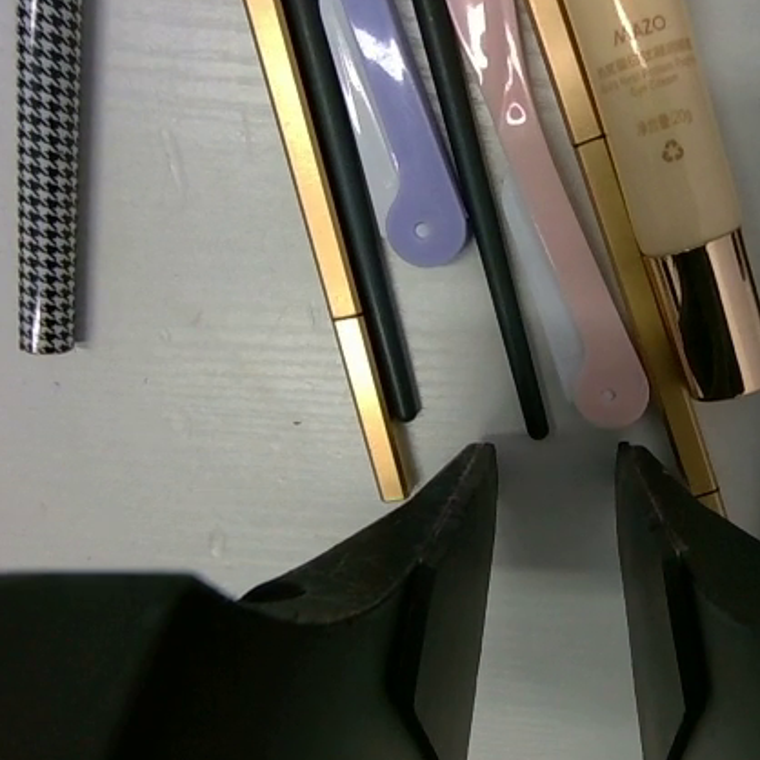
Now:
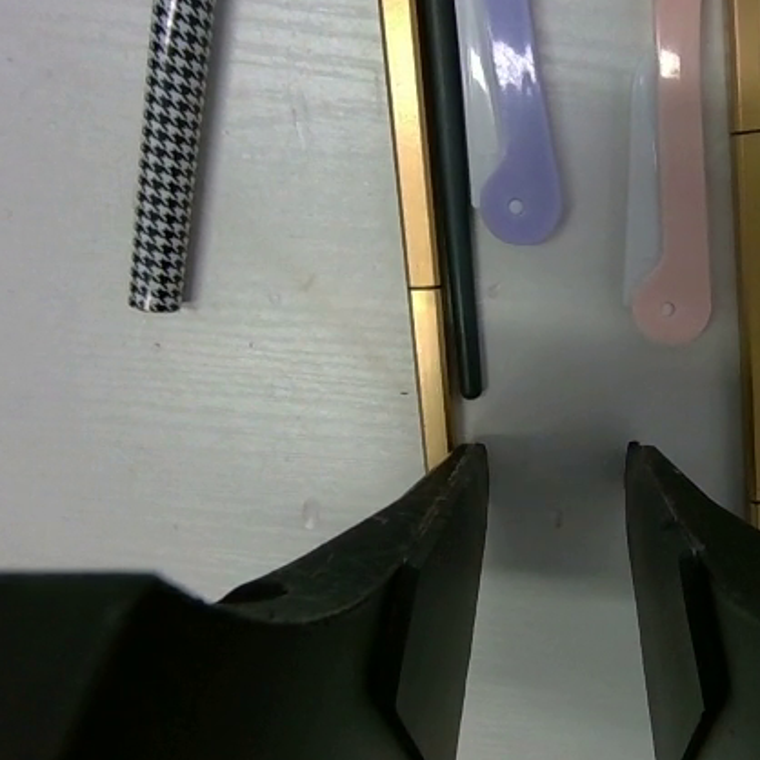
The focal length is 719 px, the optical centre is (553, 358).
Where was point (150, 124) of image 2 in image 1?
[25, 174]
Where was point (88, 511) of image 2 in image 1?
[3, 546]
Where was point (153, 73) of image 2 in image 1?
[24, 125]
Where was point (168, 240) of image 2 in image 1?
[54, 285]
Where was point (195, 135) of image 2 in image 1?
[73, 182]
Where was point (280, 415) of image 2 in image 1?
[180, 448]
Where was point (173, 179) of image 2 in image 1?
[53, 225]
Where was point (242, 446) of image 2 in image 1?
[146, 479]
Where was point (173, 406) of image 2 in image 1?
[77, 442]
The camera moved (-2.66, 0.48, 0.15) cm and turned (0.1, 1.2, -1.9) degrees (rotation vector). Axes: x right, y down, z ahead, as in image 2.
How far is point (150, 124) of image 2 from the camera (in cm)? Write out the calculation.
Same point in image 1: (25, 174)
Lens distortion: too large to triangulate
Depth by eye: about 12.7 cm
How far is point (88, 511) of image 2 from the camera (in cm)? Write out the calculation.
Same point in image 1: (3, 546)
Lens distortion: too large to triangulate
Depth by eye: about 15.4 cm
